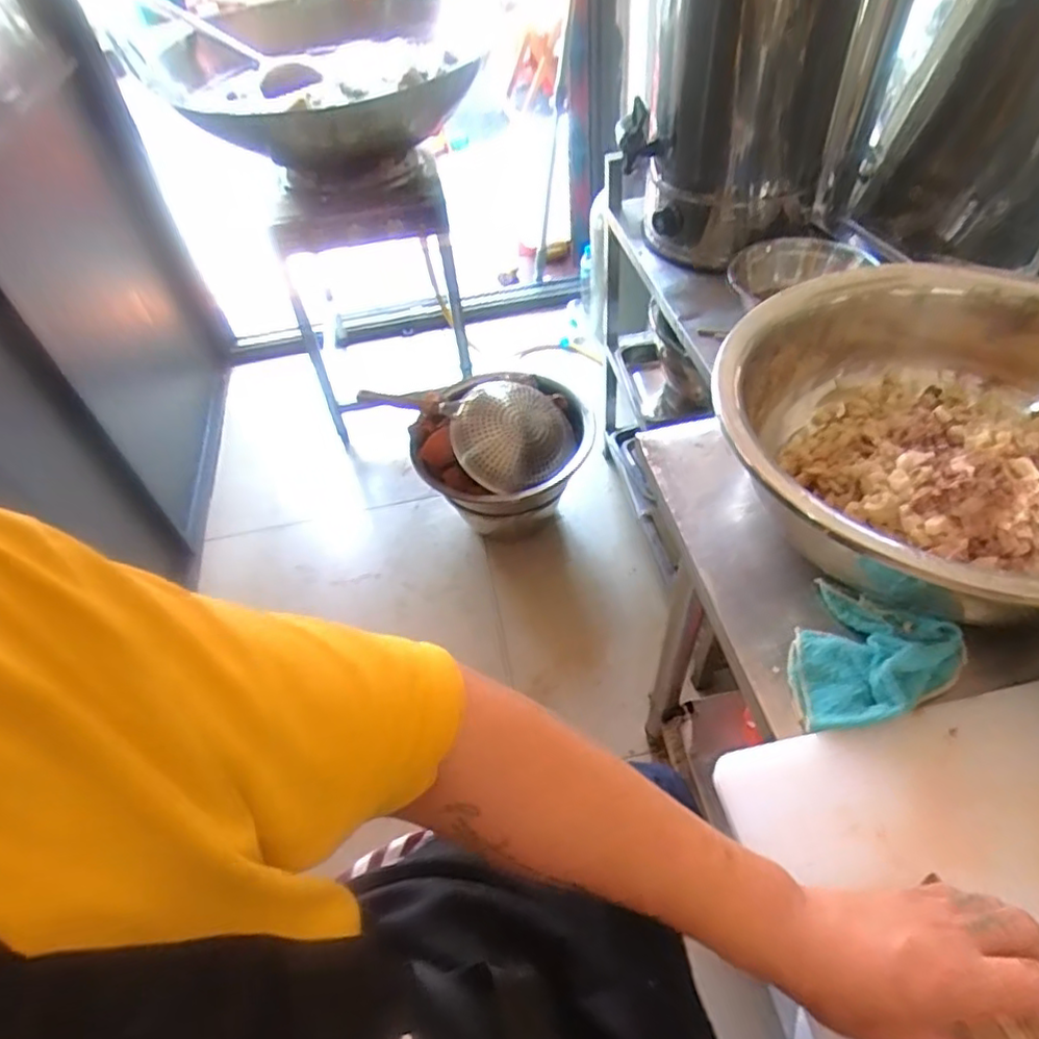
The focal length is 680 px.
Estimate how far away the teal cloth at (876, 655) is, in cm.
54.9
